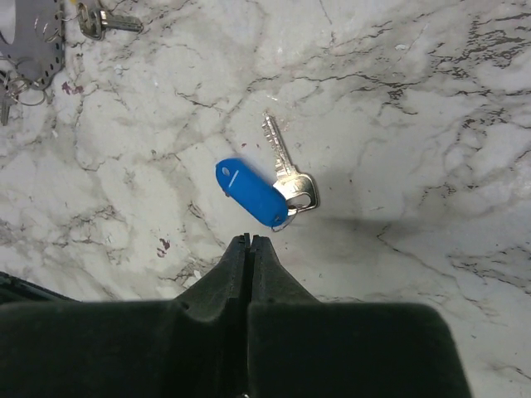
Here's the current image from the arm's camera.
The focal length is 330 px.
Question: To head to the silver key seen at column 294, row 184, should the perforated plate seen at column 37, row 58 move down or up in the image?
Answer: down

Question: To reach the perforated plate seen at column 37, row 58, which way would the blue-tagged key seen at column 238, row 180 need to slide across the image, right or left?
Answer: left

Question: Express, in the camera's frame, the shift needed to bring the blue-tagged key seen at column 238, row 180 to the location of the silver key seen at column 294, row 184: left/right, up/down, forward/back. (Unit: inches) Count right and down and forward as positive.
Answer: (1.2, 0.1, -0.4)

